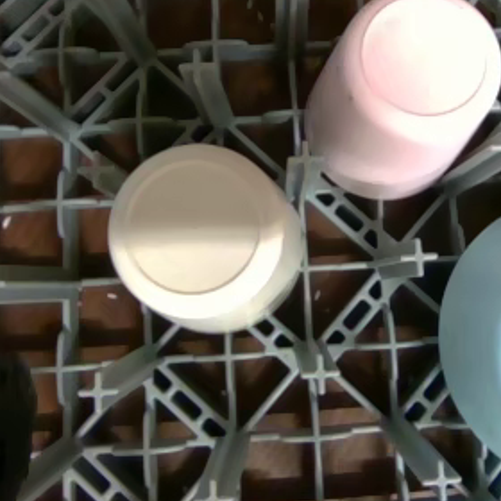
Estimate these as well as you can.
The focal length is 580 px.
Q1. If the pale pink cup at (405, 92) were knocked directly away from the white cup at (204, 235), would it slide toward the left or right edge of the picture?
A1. Right.

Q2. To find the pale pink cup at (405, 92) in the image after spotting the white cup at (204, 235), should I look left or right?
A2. Right.

